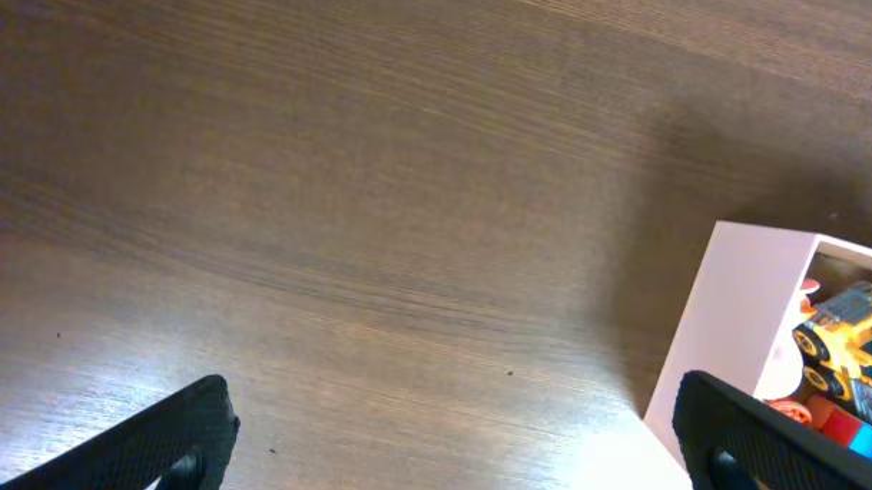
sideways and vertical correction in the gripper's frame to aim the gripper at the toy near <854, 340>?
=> 28.8 cm to the right and 14.5 cm down
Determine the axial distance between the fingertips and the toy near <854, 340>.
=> approx. 19.8 cm
